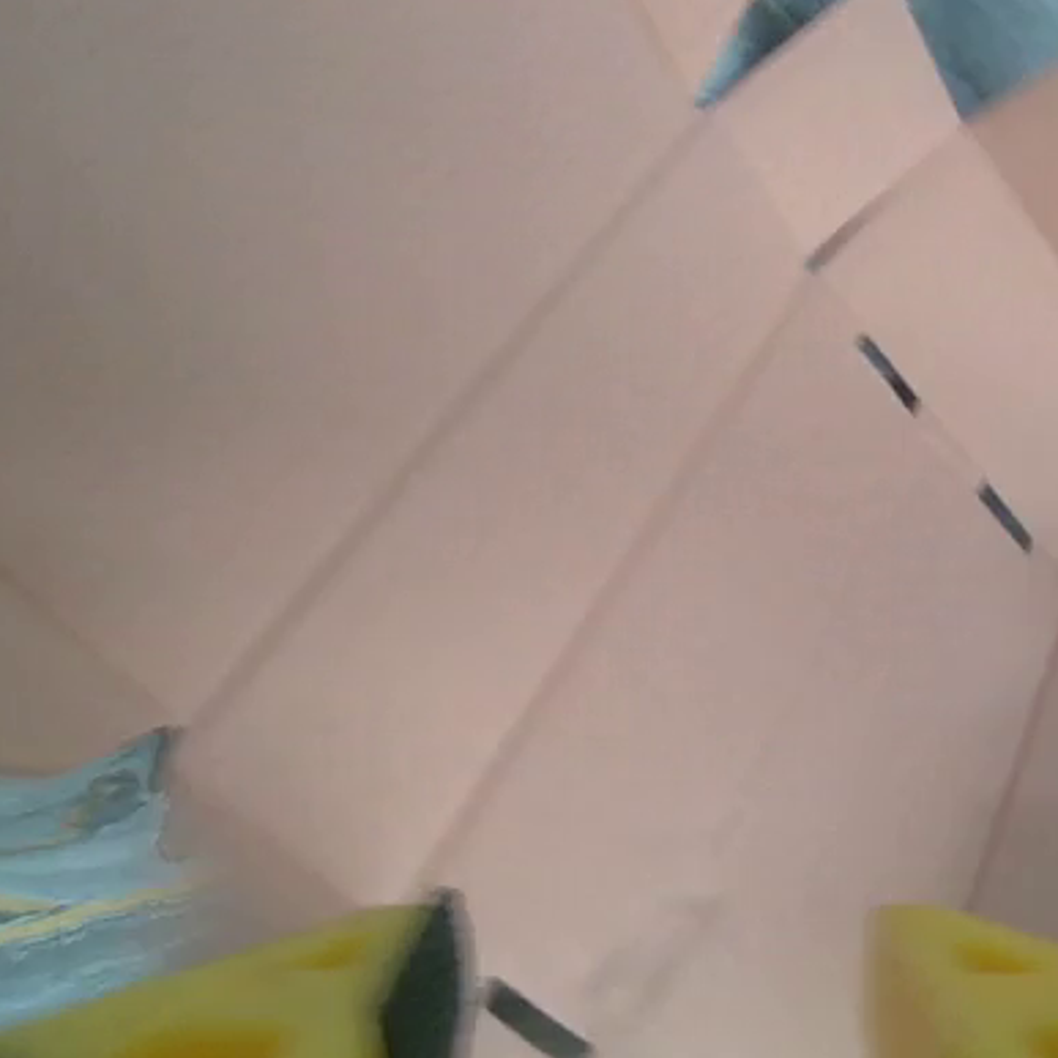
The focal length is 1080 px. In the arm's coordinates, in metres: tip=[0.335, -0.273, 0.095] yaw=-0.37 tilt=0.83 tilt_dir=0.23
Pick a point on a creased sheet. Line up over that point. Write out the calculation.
Creased sheet: at (575, 449)
Spot straight below the gripper: (286, 804)
Offset right in the image ≈ 0.050 m
Offset up in the image ≈ 0.053 m
Image right, in the arm's axes = (cos(yaw), sin(yaw)) = (cos(-0.37), sin(-0.37)) = (0.932, -0.362)
Image up, in the arm's axes = (-sin(yaw), cos(yaw)) = (0.362, 0.932)
Move = offset right · image right + offset up · image up = 0.050 · (0.932, -0.362) + 0.053 · (0.362, 0.932) = (0.066, 0.031) m
New position = tip + move = (0.335, -0.273) + (0.066, 0.031) = (0.401, -0.242) m
Distance to move = √(0.066² + 0.031²) = 0.073 m
Lined up to begin with (within 0.02 m)? 0.073 ≥ 0.02, so no
